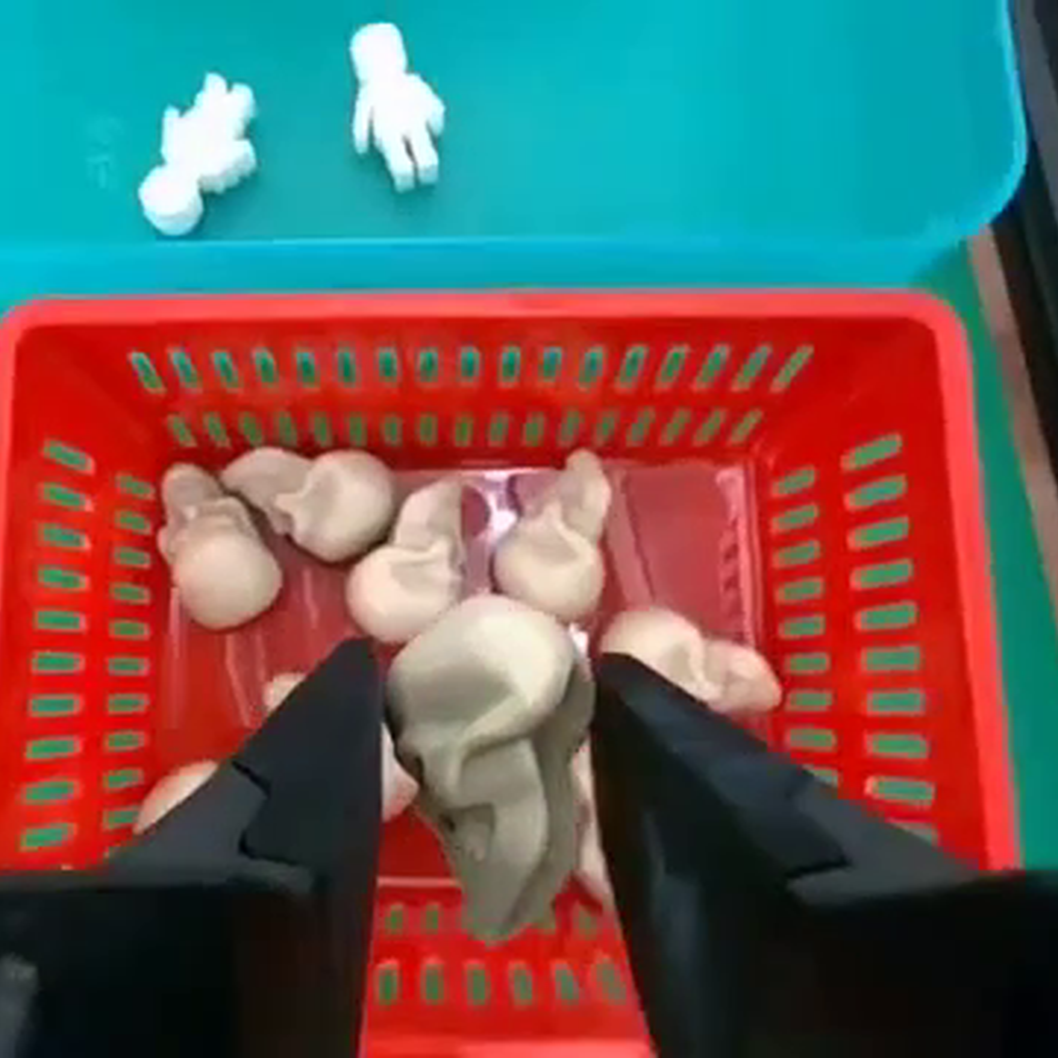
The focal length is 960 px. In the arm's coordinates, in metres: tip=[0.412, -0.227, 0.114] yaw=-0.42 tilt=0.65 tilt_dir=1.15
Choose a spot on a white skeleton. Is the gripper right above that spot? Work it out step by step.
White skeleton: at (401, 107)
Spot straight below the gripper: (490, 697)
Gap right in the image ~ -0.011 m
Gap up in the image ~ 0.133 m
Image right, in the arm's axes = (cos(yaw), sin(yaw)) = (cos(-0.42), sin(-0.42)) = (0.913, -0.408)
Image up, in the arm's axes = (-sin(yaw), cos(yaw)) = (0.408, 0.913)
Move = gap right * image right + gap up * image up = -0.011 * (0.913, -0.408) + 0.133 * (0.408, 0.913) = (0.044, 0.126) m
Goal = tip + move = (0.412, -0.227) + (0.044, 0.126) = (0.456, -0.101) m
Length of the move = sqrt(0.044**2 + 0.126**2) = 0.133 m
Lined up (within 0.02 m)? 0.133 >= 0.02, so no
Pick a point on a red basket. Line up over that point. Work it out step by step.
Red basket: at (797, 386)
Spot straight below the gripper: (490, 697)
Gap right in the image ~ 0.059 m
Gap up in the image ~ 0.059 m
Image right, in the arm's axes = (cos(yaw), sin(yaw)) = (cos(-0.42), sin(-0.42)) = (0.913, -0.408)
Image up, in the arm's axes = (-sin(yaw), cos(yaw)) = (0.408, 0.913)
Move = gap right * image right + gap up * image up = 0.059 * (0.913, -0.408) + 0.059 * (0.408, 0.913) = (0.078, 0.030) m
Goal = tip + move = (0.412, -0.227) + (0.078, 0.030) = (0.490, -0.197) m
Length of the move = sqrt(0.078**2 + 0.030**2) = 0.084 m
Lined up to begin with (within 0.02 m)? 0.084 >= 0.02, so no
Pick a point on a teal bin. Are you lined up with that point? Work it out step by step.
Teal bin: at (700, 142)
Spot straight below the gripper: (490, 697)
Gap right in the image ~ 0.056 m
Gap up in the image ~ 0.130 m
Image right, in the arm's axes = (cos(yaw), sin(yaw)) = (cos(-0.42), sin(-0.42)) = (0.913, -0.408)
Image up, in the arm's axes = (-sin(yaw), cos(yaw)) = (0.408, 0.913)
Move = gap right * image right + gap up * image up = 0.056 * (0.913, -0.408) + 0.130 * (0.408, 0.913) = (0.104, 0.096) m
Goal = tip + move = (0.412, -0.227) + (0.104, 0.096) = (0.516, -0.131) m
Length of the move = sqrt(0.104**2 + 0.096**2) = 0.142 m
Lined up (within 0.02 m)? 0.142 >= 0.02, so no
